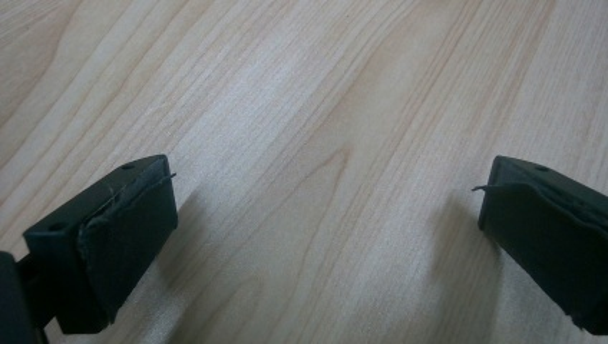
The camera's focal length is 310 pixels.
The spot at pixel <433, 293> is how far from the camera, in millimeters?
87mm from the camera.
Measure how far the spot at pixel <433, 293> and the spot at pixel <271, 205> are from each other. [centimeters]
~5.3cm
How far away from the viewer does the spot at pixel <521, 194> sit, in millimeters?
70mm.
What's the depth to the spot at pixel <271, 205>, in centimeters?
About 9.6cm.
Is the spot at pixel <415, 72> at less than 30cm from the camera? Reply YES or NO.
YES
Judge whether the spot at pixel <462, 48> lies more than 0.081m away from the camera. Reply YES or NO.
YES
